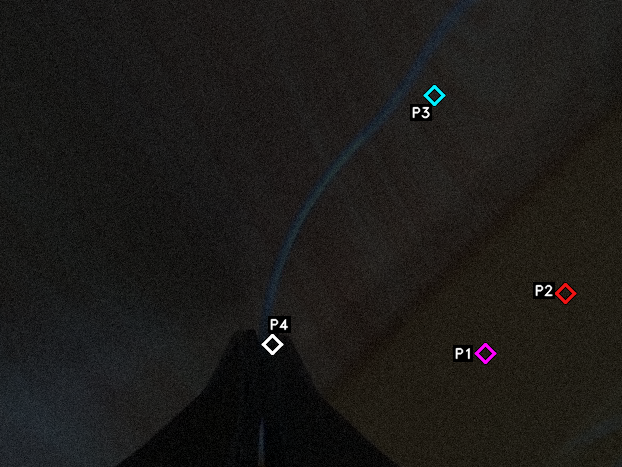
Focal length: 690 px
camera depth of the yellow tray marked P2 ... 19.2 cm
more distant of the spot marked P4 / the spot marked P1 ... the spot marked P1
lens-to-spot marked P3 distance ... 17.1 cm
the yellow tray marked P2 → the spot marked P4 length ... 9.6 cm
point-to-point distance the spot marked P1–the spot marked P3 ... 7.1 cm
